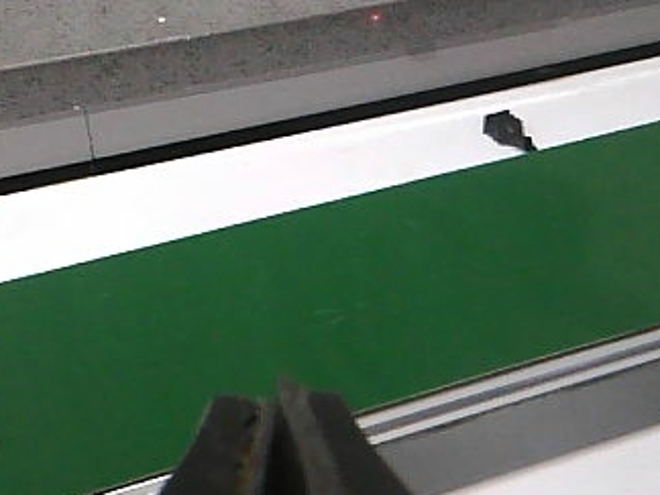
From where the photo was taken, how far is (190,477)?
91mm

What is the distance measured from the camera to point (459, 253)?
0.52 meters

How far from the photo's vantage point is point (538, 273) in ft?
1.66

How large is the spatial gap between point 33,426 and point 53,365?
3.7 centimetres

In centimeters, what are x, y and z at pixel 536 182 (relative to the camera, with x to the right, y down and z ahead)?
(11.6, -3.7, 57.3)

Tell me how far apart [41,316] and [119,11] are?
0.30 metres

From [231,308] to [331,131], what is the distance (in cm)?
29.4

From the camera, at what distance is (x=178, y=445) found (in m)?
0.42

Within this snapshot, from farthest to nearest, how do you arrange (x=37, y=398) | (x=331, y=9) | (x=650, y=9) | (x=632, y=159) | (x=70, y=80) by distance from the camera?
1. (x=650, y=9)
2. (x=331, y=9)
3. (x=70, y=80)
4. (x=632, y=159)
5. (x=37, y=398)

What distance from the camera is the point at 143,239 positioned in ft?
2.13

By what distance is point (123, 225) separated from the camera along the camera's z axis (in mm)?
660

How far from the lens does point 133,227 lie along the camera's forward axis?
65.8cm

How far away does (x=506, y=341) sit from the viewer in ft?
1.53

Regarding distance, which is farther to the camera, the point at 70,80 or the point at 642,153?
the point at 70,80

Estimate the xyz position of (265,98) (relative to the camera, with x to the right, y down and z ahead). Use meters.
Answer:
(-0.047, -0.109, 0.729)

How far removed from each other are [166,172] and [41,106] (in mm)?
98

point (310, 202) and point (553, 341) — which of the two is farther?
point (310, 202)

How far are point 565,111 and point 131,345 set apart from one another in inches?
17.05

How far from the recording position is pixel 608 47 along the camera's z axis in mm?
819

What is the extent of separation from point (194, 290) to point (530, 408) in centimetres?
17.0

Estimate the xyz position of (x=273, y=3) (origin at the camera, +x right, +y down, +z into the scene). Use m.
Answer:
(-0.040, -0.174, 0.710)

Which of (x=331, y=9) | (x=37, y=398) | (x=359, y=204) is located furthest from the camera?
(x=331, y=9)

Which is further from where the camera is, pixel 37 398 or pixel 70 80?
pixel 70 80
